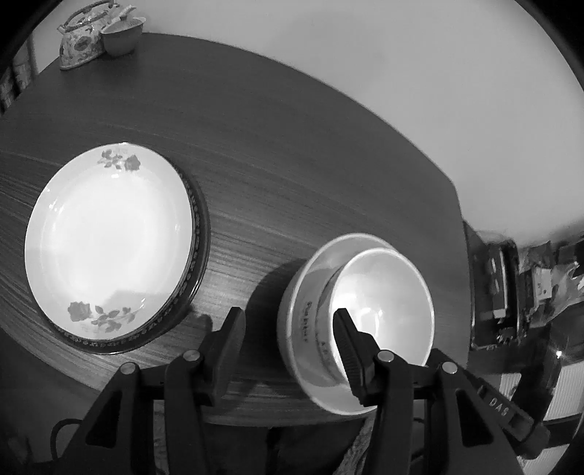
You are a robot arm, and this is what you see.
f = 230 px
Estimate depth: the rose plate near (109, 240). 0.144 m
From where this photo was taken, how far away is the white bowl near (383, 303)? 0.182 m
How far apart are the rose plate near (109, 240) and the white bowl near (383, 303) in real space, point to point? 0.244 m
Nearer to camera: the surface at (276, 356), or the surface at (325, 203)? the surface at (276, 356)
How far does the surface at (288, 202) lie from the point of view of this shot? 0.244 m
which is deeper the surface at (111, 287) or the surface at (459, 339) the surface at (459, 339)
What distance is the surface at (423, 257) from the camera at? 0.332 m
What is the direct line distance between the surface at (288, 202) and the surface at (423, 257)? 0.253 m
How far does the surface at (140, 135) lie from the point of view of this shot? 0.187 m
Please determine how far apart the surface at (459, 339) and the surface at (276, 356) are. 0.414 m
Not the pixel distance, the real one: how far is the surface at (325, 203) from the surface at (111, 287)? 0.242 m
